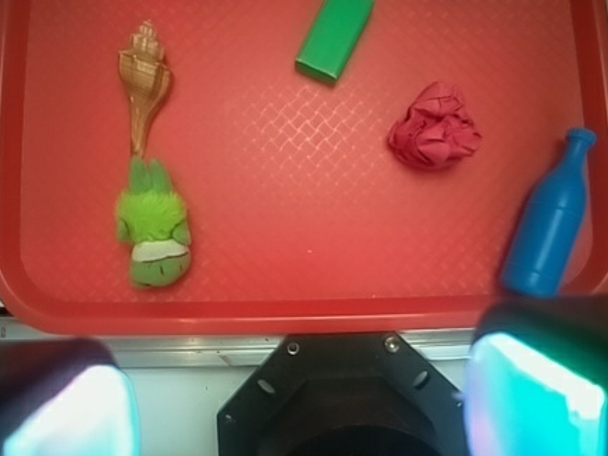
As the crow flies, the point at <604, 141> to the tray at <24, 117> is 0.389 m.
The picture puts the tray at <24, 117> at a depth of 0.300 m.
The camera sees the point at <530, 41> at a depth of 0.307 m.
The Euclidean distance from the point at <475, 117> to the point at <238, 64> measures 0.163 m.
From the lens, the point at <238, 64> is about 0.303 m away.
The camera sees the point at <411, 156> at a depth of 0.287 m.
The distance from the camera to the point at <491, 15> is 0.307 m.
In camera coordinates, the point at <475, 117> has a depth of 0.304 m.
